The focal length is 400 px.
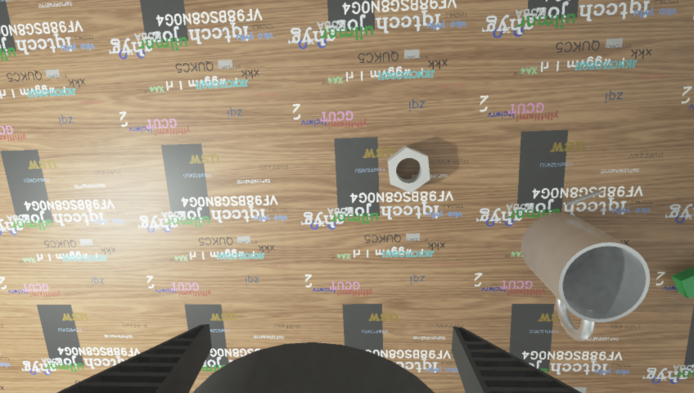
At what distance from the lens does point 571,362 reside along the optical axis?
0.440 meters

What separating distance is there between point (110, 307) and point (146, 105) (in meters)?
0.243

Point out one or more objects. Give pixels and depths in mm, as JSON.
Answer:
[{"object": "mug", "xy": [590, 276], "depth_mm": 390}, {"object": "nut", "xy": [413, 181], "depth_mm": 391}]

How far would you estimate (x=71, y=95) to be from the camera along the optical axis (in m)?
0.415

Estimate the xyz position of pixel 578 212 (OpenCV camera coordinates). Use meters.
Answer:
(0.233, 0.016, 0.402)

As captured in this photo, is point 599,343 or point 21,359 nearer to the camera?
point 599,343

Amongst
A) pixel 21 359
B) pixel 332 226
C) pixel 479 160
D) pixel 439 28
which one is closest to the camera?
pixel 439 28

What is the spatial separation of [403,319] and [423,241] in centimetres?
9.4

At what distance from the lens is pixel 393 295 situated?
438 millimetres

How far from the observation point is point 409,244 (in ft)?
1.390

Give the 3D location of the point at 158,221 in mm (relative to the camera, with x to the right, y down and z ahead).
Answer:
(-208, 28, 440)

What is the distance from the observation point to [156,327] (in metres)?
0.471

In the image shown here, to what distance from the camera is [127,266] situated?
0.455m

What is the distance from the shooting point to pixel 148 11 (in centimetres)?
39.1

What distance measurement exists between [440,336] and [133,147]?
391 millimetres

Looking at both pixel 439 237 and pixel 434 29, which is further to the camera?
pixel 439 237

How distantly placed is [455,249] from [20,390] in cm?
56.9

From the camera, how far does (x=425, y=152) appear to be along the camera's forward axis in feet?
1.314
